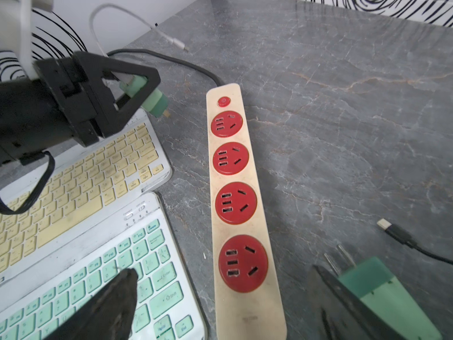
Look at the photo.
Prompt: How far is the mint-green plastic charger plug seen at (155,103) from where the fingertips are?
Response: 8.4 inches

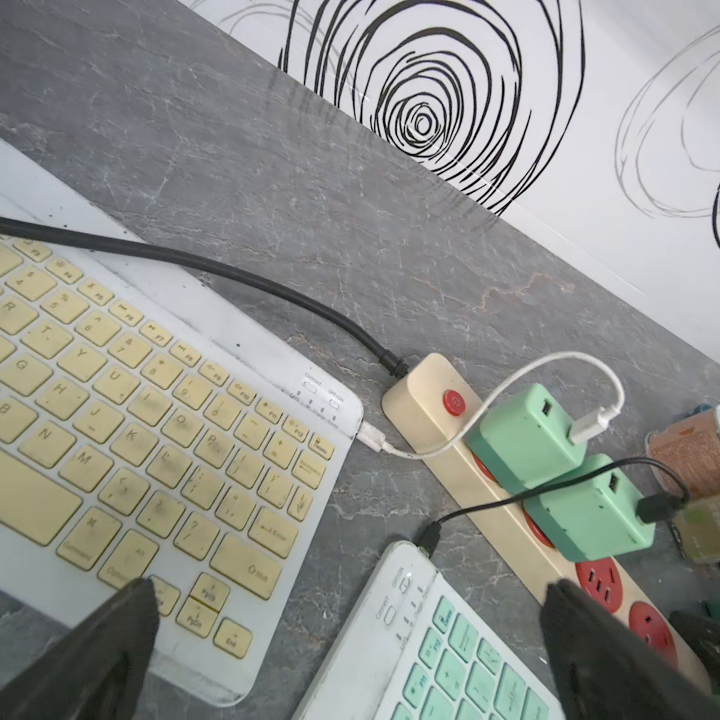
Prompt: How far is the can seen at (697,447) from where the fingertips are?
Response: 15.3 inches

